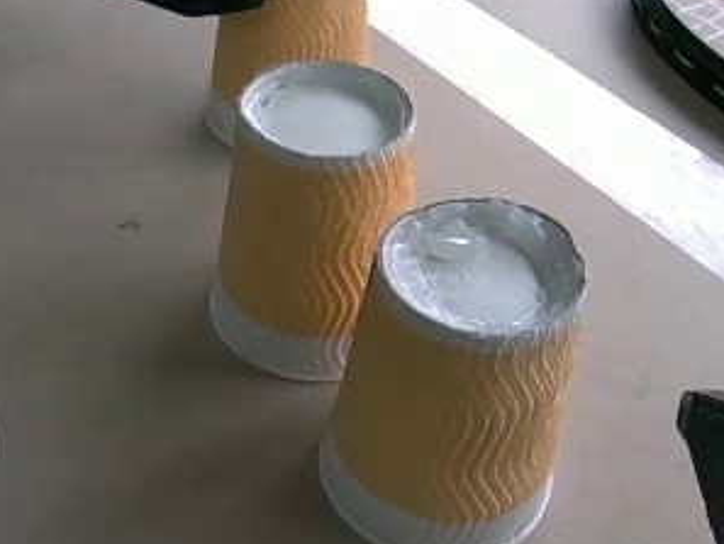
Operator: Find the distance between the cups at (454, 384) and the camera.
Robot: 24.3 cm
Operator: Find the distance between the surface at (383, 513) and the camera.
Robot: 27.1 cm
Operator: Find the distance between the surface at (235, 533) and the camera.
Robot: 27.6 cm
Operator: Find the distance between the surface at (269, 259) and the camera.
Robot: 30.6 cm
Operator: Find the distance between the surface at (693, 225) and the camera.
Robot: 39.9 cm
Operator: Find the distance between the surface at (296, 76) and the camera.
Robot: 30.7 cm
